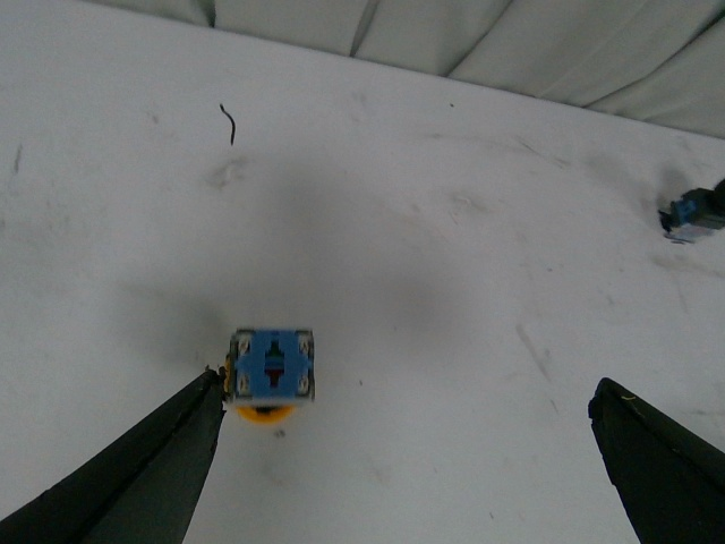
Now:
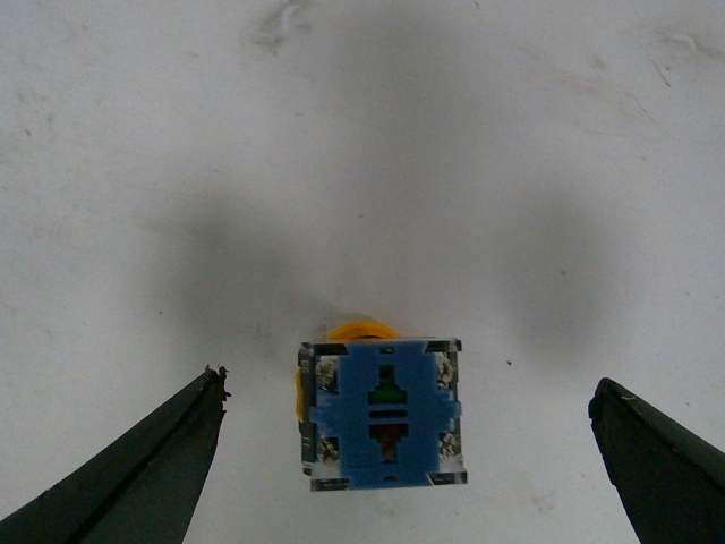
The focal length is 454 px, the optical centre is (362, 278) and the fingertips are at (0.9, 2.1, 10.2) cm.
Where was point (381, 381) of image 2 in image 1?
[271, 348]
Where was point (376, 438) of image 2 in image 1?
[268, 374]
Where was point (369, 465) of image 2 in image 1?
[264, 387]
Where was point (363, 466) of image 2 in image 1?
[260, 388]
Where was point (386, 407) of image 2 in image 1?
[274, 360]
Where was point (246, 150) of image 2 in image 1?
[197, 244]
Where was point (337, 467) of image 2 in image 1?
[247, 388]
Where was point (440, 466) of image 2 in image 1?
[299, 389]
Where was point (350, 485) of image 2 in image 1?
[253, 397]
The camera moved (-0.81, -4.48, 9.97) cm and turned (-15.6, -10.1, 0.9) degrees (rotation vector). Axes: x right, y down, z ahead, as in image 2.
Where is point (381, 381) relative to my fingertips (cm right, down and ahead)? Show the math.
In image 1: (271, 348)
Lens distortion: small
Without the rotation = (271, 348) rotated by (15.6, 10.1, -0.9) degrees = (353, 224)
Disparity in y = 224 - 381 = -157 px
Pixels from centre = 224 - 278 = -54 px
Depth = (focal length × move down - pixels from centre × move ahead) / disparity = (454 × (-4.48) - (-54) × 9.97) / (-157) = (-2033.92 - (-538.38)) / (-157) = -1495.54 / (-157) = 9.5 cm
Right of the camera = (x - centre x) × depth / focal length = (381 - 362) × 9.5 / 454 = 0.4 cm
Down from the camera = (y - centre y) × depth / focal length = (381 - 278) × 9.5 / 454 = 2.2 cm
Offset = (right, down, depth) - fingertips = (0.4, 2.2, 9.5) - (0.9, 2.1, 10.2) = (-0.5, 0.1, -0.7) cm
Would the fingertips close on that exact spot? yes
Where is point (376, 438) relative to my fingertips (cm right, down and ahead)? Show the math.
In image 1: (268, 374)
Lens distortion: small
Without the rotation = (268, 374) rotated by (15.6, 10.1, -0.9) degrees = (351, 249)
Disparity in y = 249 - 438 = -189 px
Pixels from centre = 249 - 278 = -29 px
Depth = (focal length × move down - pixels from centre × move ahead) / disparity = (454 × (-4.48) - (-29) × 9.97) / (-189) = (-2033.92 - (-289.13)) / (-189) = -1744.79 / (-189) = 9.2 cm
Right of the camera = (x - centre x) × depth / focal length = (376 - 362) × 9.2 / 454 = 0.3 cm
Down from the camera = (y - centre y) × depth / focal length = (438 - 278) × 9.2 / 454 = 3.2 cm
Offset = (right, down, depth) - fingertips = (0.3, 3.2, 9.2) - (0.9, 2.1, 10.2) = (-0.6, 1.1, -1.0) cm
Would the fingertips close on that exact spot? yes
